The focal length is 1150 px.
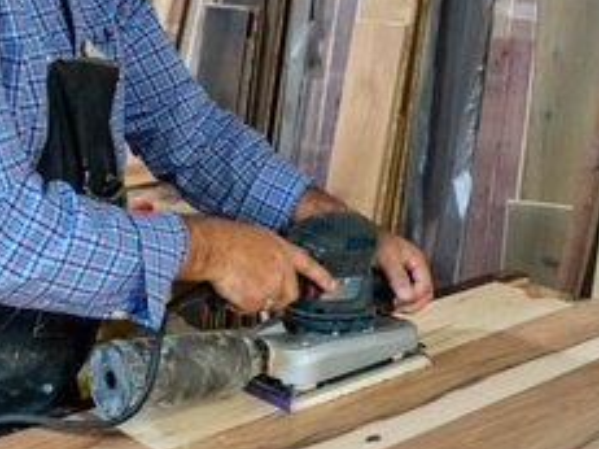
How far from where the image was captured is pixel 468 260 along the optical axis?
3127 mm

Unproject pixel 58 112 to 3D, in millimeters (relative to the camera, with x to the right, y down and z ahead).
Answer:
(-316, -145, 1479)

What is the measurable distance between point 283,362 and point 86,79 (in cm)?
45

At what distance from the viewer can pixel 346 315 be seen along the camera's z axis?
1.49 metres

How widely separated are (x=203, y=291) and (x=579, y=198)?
1446 mm

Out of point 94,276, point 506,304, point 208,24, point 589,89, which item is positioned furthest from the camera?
point 208,24

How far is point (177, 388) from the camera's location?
4.40ft

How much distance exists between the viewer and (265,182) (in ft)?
6.20

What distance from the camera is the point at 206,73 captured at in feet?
11.7

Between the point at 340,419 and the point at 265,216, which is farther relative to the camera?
the point at 265,216

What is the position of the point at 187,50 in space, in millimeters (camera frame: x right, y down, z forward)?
(-363, -566, 3709)

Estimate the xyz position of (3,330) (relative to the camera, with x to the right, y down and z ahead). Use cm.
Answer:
(-40, 14, 154)

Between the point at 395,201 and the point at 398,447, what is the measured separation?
1.94 meters

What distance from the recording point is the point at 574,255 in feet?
9.00

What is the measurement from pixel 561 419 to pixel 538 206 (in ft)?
5.04

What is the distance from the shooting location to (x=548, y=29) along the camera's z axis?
286 cm

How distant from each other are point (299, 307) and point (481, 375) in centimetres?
26

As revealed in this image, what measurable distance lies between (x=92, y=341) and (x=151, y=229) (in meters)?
0.42

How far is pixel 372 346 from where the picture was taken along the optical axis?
149cm

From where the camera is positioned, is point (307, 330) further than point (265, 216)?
No

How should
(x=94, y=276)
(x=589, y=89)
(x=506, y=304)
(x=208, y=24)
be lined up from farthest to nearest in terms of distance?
(x=208, y=24), (x=589, y=89), (x=506, y=304), (x=94, y=276)

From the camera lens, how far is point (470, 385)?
59.4 inches

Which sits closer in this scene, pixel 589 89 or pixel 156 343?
pixel 156 343
